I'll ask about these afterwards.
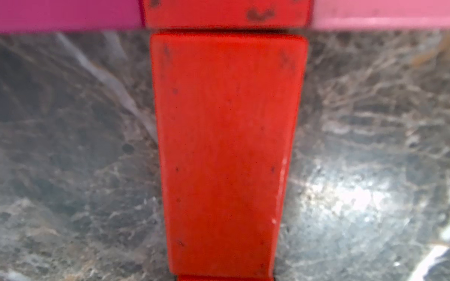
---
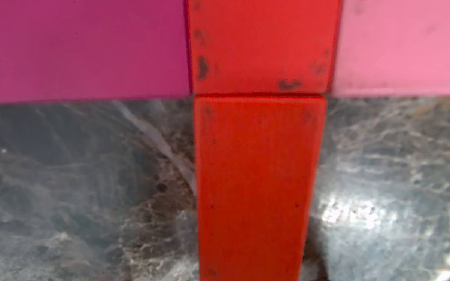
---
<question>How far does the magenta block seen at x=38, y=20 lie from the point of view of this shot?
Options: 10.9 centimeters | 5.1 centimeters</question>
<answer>5.1 centimeters</answer>
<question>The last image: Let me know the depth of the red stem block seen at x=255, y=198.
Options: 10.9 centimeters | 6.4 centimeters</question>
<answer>6.4 centimeters</answer>
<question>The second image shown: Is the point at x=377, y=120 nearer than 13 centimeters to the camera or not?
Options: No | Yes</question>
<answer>Yes</answer>
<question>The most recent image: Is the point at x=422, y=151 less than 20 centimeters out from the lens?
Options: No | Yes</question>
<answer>Yes</answer>
